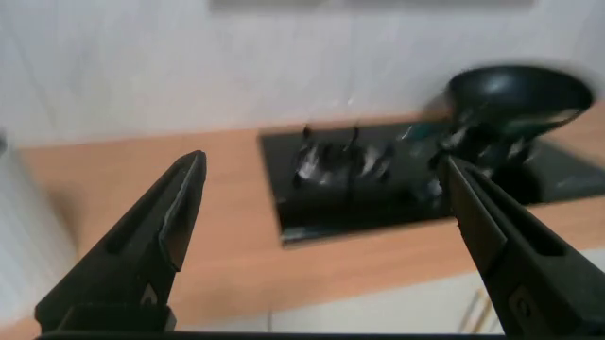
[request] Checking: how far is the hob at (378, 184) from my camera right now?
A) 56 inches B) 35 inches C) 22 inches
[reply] C)
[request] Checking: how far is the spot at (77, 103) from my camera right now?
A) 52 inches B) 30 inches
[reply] B)
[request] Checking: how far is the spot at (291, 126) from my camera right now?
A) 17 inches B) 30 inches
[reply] B)
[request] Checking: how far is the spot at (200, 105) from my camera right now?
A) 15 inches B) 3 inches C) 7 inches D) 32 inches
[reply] D)
